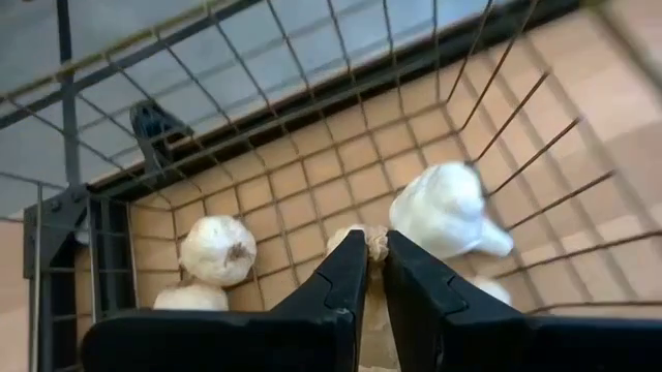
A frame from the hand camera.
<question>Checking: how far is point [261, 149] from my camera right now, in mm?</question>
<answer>285 millimeters.</answer>
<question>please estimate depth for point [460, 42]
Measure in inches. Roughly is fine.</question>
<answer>10 inches.</answer>
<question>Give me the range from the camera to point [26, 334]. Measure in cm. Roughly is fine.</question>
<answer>27 centimeters.</answer>
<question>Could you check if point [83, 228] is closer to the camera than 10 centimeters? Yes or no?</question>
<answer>No.</answer>
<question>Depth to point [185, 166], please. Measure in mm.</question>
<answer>280 millimeters.</answer>
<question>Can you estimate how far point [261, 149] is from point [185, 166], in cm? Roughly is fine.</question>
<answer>6 centimeters.</answer>
